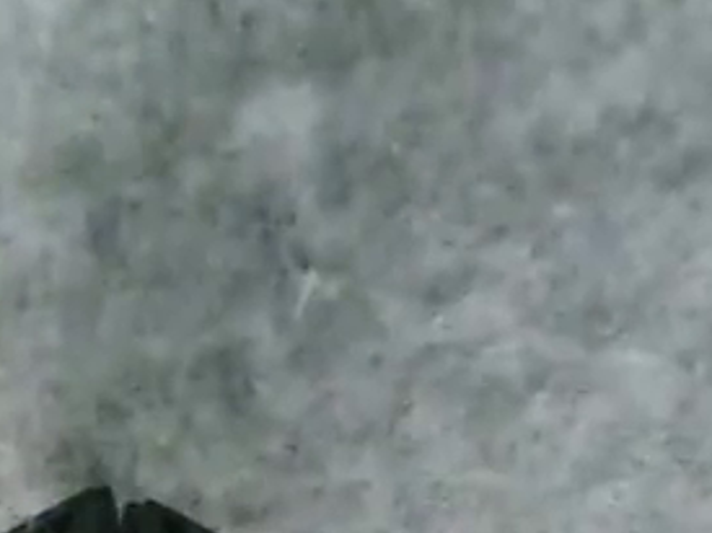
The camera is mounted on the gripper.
What's the range from the camera to pixel [89, 368]? Tell me briefly.
Answer: About 12 cm from the camera.
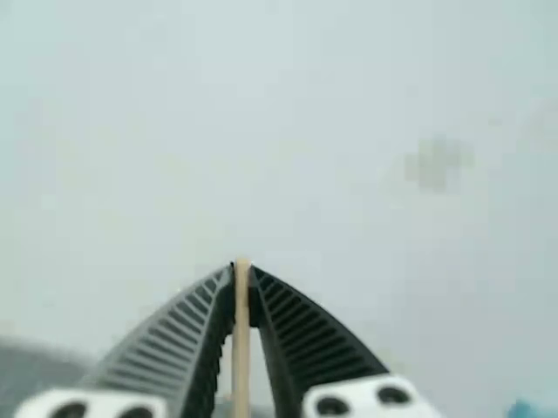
What's the range from the camera to pixel [363, 320]? Tell me briefly.
Answer: About 48 cm from the camera.
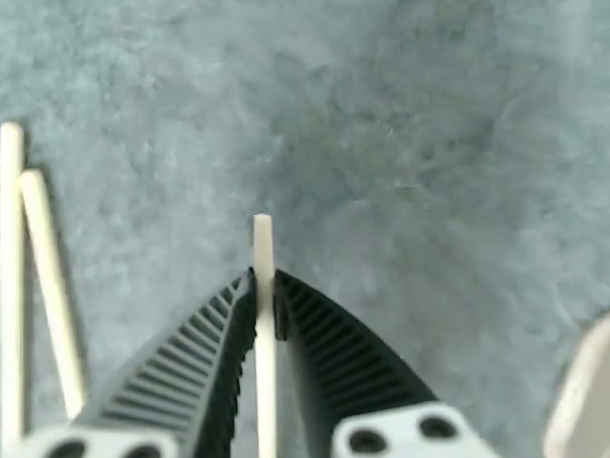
What's the range from the camera to pixel [148, 182]? Tell me briefly.
Answer: About 15 cm from the camera.
